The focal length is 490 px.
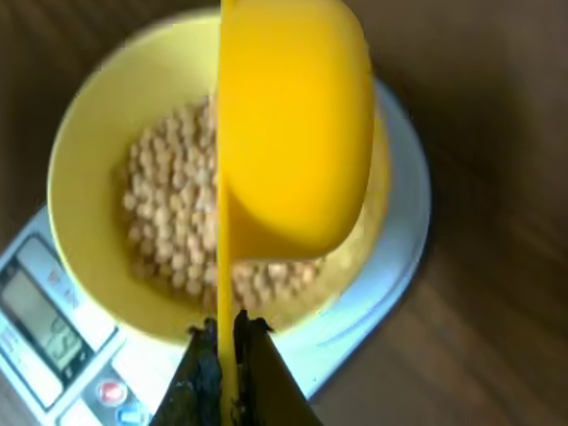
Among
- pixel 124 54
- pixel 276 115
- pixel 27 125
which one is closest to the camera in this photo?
pixel 276 115

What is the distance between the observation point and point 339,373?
0.23m

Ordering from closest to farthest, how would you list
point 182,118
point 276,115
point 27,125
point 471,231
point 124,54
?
point 276,115 < point 124,54 < point 182,118 < point 471,231 < point 27,125

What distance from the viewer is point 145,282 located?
0.608 ft

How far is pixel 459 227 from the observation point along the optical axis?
235 mm

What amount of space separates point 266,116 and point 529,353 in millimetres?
186

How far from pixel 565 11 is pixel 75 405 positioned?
30.1cm

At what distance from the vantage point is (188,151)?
0.650 ft

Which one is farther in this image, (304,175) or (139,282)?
(139,282)

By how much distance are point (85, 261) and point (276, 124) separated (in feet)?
0.35

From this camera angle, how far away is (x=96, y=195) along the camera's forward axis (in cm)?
18.3

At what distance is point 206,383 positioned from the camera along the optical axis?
0.234ft

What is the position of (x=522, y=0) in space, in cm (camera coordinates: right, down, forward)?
(11.8, -10.7, 25.5)

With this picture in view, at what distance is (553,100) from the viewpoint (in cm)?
24.4

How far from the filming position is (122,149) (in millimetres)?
196

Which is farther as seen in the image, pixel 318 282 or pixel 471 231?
pixel 471 231

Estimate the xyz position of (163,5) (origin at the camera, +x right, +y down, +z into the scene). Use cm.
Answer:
(-7.1, -12.3, 27.3)

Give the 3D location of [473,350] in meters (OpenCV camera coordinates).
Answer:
(0.080, 0.059, 0.224)

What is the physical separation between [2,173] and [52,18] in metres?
0.10

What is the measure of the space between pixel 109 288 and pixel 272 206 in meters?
0.10

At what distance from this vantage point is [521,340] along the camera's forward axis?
8.79 inches

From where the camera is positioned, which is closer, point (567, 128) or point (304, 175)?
point (304, 175)

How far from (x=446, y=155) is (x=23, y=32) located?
25.6 cm
